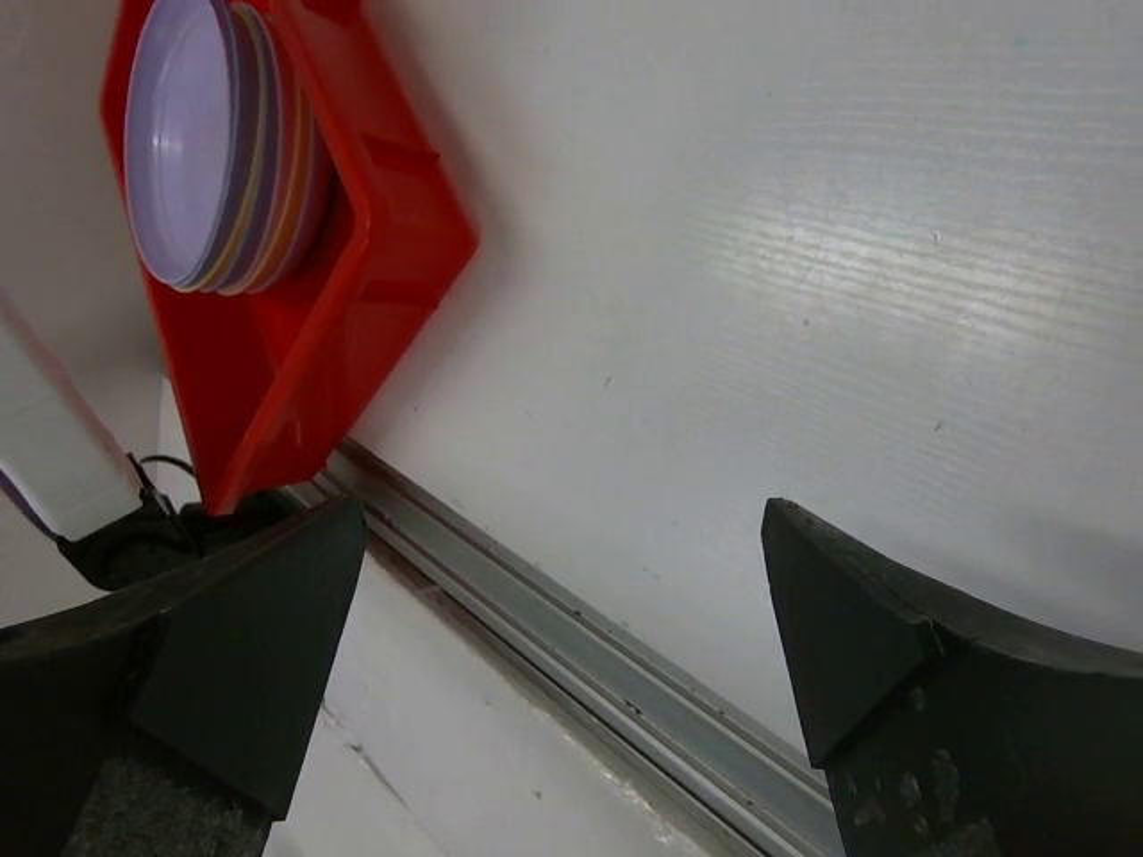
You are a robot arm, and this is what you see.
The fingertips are 0.142 m off the table.
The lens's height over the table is 0.246 m.
